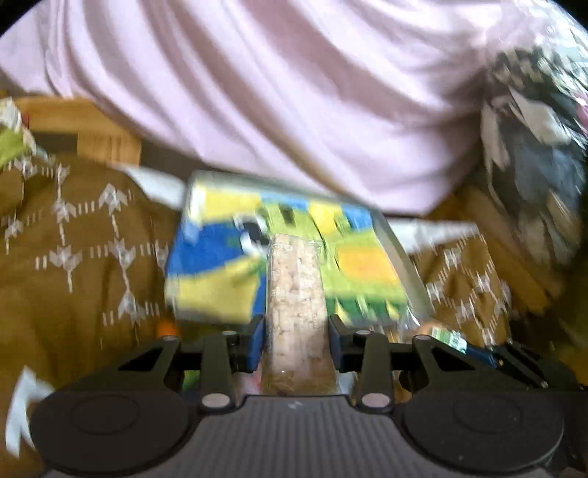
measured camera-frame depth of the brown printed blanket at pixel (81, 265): 21.4 cm
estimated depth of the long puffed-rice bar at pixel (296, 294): 15.6 cm
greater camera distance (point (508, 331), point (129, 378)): point (508, 331)
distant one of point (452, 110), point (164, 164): point (452, 110)
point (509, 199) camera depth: 42.3 cm
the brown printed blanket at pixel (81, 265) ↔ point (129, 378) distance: 23.2 cm
